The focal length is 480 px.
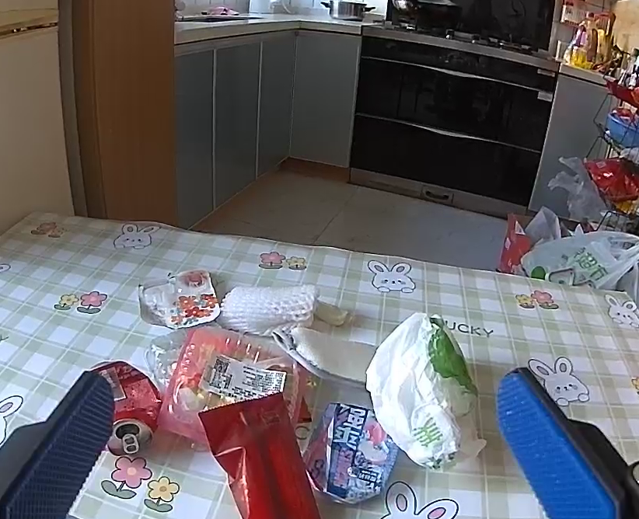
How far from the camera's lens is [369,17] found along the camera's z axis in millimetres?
2451

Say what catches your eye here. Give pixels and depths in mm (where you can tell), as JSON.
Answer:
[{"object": "white foam net", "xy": [268, 307]}, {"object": "crushed red can", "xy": [132, 402], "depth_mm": 470}, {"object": "white plastic bag", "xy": [420, 391], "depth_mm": 440}, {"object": "blue snack wrapper", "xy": [357, 453], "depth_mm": 457}, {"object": "red foil packet", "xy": [268, 480], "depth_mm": 388}, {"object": "pink plastic tray", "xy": [229, 379], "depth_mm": 461}]

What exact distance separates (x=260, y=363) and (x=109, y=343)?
238mm

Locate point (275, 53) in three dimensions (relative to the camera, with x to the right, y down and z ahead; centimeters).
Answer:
(-19.1, -91.0, 197.2)

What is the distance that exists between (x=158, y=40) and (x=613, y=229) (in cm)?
154.7

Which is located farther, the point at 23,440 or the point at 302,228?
the point at 302,228

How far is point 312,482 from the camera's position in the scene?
42.3 cm

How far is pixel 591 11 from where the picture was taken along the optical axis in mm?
1973

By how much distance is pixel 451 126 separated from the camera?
2.123 meters

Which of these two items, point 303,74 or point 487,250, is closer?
point 487,250

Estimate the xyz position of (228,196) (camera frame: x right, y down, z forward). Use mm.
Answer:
(-370, -258, 1924)

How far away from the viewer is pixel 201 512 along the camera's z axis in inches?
15.75

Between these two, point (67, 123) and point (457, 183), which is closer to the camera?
point (67, 123)

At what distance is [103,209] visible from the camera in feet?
3.600

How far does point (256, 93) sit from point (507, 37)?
1.362 meters

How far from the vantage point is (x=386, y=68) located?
2088 mm

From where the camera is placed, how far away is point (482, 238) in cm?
203.2

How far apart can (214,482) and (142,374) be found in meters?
0.148
